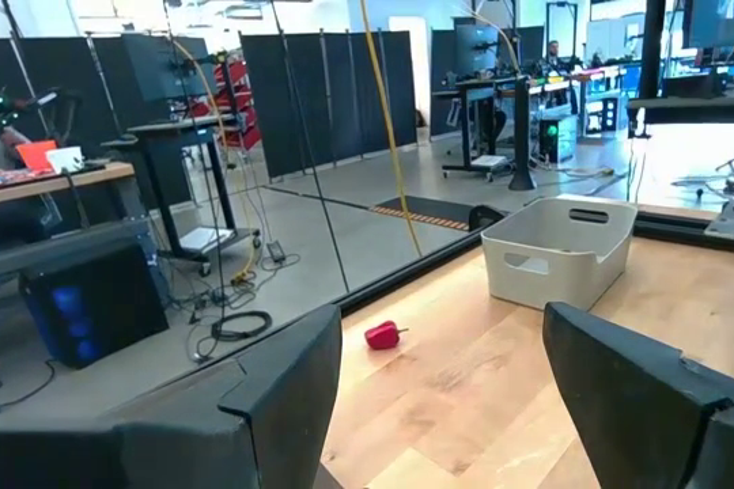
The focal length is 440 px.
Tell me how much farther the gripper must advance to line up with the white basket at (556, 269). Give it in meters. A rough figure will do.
Estimated 0.35m.
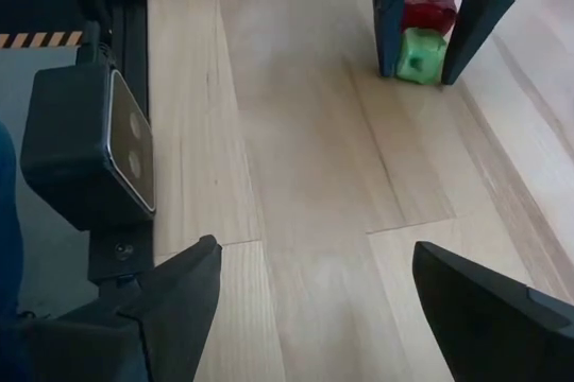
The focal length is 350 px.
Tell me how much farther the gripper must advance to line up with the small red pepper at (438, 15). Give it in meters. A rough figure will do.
Estimated 0.14m.
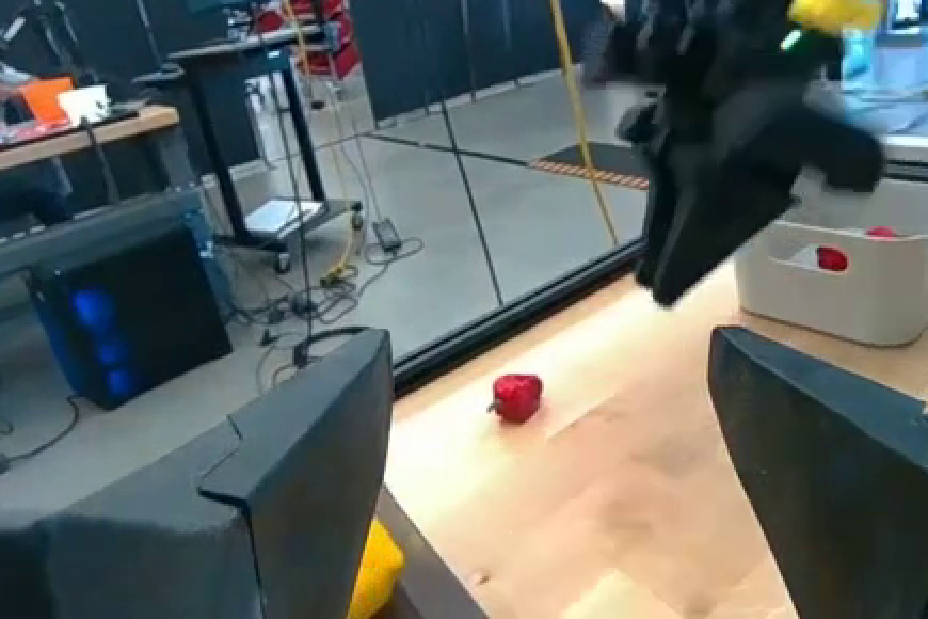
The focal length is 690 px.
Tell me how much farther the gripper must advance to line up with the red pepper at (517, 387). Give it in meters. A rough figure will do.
Estimated 0.29m.
